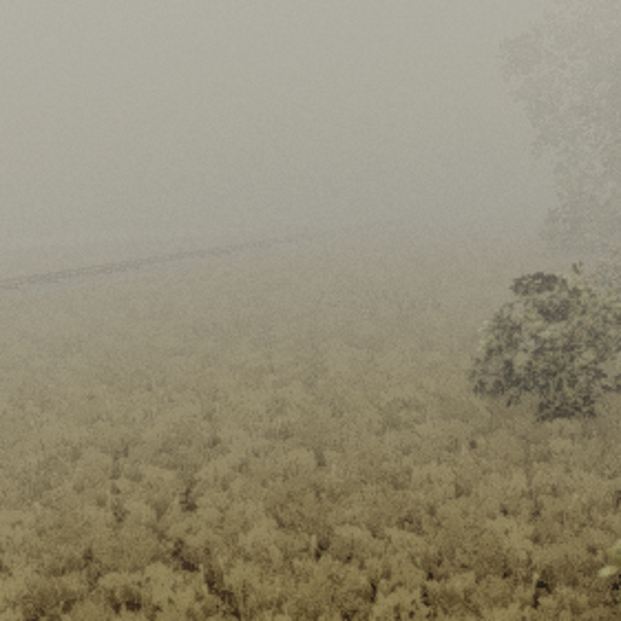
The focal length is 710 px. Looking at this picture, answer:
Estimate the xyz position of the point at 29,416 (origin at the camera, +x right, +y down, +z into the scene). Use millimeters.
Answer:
(-5772, 2204, 14204)

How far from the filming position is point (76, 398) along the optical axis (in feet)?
49.8

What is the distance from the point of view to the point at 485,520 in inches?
364

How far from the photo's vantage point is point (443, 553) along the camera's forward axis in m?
8.80

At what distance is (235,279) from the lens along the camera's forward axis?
33.2 meters

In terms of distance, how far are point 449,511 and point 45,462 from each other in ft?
23.3

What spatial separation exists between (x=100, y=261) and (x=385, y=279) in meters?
19.5

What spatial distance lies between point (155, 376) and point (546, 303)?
9.00 meters

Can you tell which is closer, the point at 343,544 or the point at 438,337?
the point at 343,544

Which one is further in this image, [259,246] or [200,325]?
[259,246]

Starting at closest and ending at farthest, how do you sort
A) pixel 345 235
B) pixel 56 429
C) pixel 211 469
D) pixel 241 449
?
pixel 211 469, pixel 241 449, pixel 56 429, pixel 345 235

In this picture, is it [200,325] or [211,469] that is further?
[200,325]

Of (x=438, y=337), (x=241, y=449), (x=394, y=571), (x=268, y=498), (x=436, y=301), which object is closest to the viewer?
(x=394, y=571)

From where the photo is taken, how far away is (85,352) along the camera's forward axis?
1923 cm

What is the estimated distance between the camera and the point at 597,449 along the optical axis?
36.7 feet

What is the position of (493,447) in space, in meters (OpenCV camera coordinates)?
(2.99, 2.28, 11.64)

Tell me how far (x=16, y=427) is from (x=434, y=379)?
8.73 m

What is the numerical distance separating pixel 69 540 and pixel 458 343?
1298cm

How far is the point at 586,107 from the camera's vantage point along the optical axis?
31.2 metres

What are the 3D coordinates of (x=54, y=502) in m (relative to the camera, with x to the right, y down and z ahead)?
(-3.78, 2.85, 10.14)
